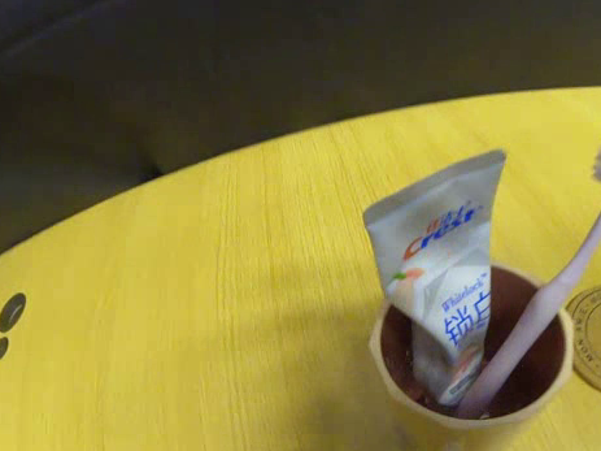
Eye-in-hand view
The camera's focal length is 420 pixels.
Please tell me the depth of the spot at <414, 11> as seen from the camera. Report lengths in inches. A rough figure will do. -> 13 inches.
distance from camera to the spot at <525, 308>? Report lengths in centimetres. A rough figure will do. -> 15 centimetres.
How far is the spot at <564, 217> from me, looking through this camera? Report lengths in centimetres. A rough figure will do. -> 29 centimetres.
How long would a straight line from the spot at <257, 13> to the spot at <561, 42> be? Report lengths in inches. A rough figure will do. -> 13 inches.
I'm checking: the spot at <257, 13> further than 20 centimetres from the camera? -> Yes.
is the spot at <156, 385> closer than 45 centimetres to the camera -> Yes.
